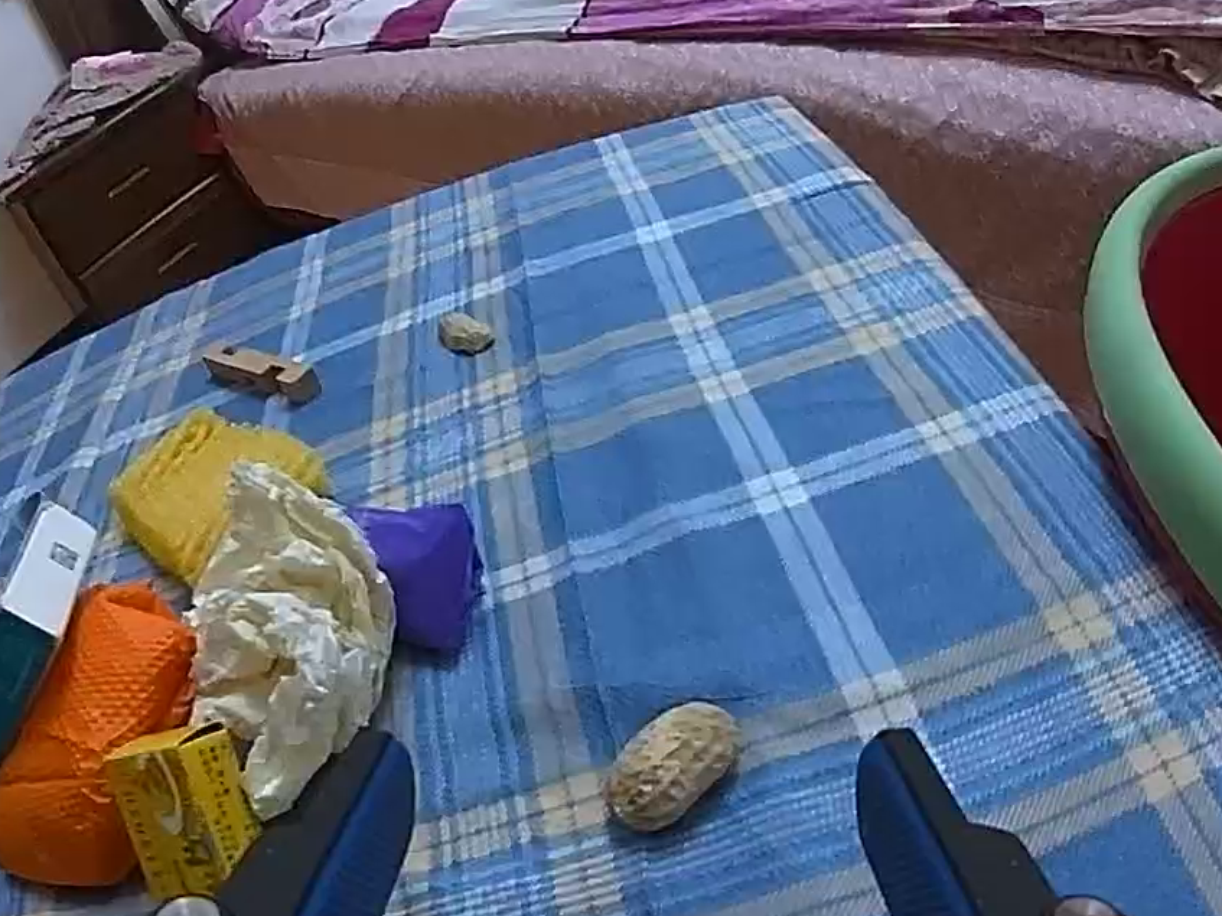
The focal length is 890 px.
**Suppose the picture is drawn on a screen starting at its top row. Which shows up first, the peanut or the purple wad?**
The purple wad

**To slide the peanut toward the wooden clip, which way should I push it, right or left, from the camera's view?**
Left

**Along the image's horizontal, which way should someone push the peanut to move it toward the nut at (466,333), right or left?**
Left

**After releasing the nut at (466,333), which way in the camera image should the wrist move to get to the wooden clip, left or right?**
Left

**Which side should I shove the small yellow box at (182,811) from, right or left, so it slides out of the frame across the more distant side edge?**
Left

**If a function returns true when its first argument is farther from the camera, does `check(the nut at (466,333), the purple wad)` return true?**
Yes

